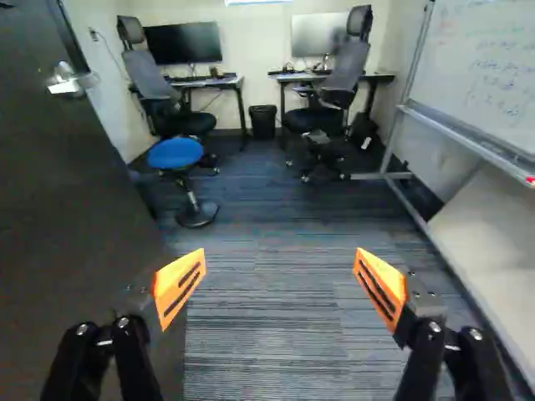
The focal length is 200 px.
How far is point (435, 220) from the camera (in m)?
1.313
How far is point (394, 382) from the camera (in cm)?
77.6
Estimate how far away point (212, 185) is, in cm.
195.3
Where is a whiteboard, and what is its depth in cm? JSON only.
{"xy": [485, 75], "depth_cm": 83.0}
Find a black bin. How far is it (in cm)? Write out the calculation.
Location: (264, 121)
Edges: (252, 122), (275, 122)
Size in pixels = 275 - 252 = 23 px
True size ≈ 31.9 cm
Depth = focal length × true size / size in pixels = 200 × 31.9 / 23 = 277.4 cm
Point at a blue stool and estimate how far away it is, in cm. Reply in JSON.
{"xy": [175, 154], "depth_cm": 118.6}
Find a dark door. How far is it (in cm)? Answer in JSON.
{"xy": [75, 192], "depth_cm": 42.1}
